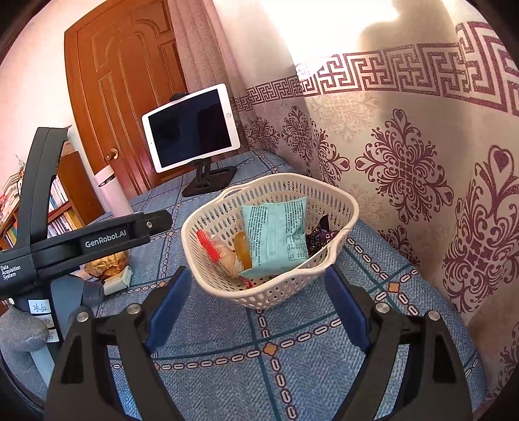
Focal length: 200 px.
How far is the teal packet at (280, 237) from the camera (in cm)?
20.3
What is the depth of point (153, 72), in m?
0.761
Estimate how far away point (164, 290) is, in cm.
8.3
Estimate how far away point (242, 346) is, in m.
0.154
